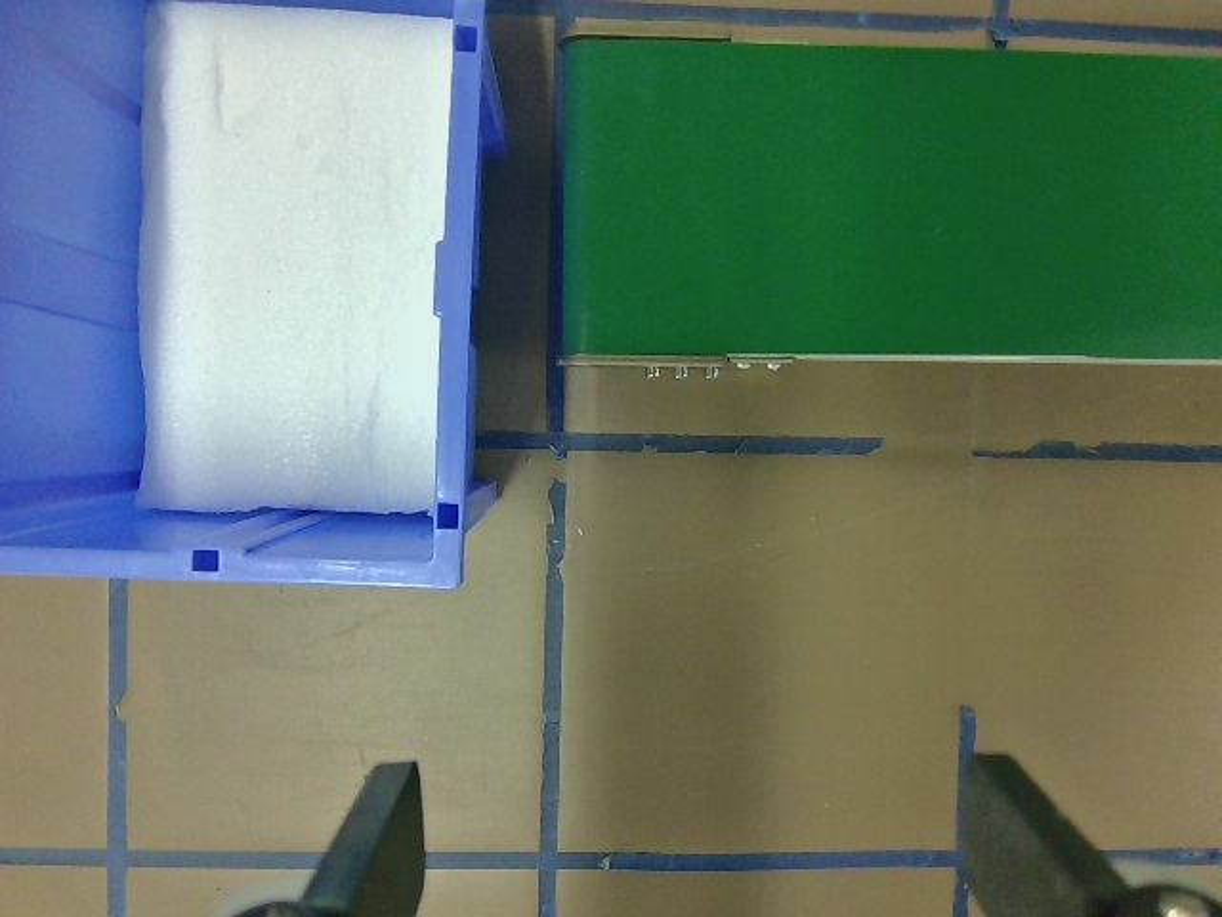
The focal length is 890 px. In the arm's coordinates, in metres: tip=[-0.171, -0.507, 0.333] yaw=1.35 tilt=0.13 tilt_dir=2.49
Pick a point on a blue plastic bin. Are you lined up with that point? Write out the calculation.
Blue plastic bin: pixel (69, 52)
Going straight down, the gripper lands at: (611, 570)
Gap right in the picture ≈ -0.239 m
Gap up in the picture ≈ 0.247 m
Picture right, in the arm's axes = (cos(yaw), sin(yaw)) = (cos(1.35), sin(1.35)) = (0.219, 0.976)
Picture up, in the arm's axes = (-sin(yaw), cos(yaw)) = (-0.976, 0.219)
Move = gap right × picture right + gap up × picture up = -0.239 × (0.219, 0.976) + 0.247 × (-0.976, 0.219) = (-0.293, -0.179) m
Target = tip + move = (-0.171, -0.507) + (-0.293, -0.179) = (-0.464, -0.686) m
Length of the move = √((-0.293)² + (-0.179)²) = 0.343 m
Lined up (within 0.02 m)? 0.343 ≥ 0.02, so no
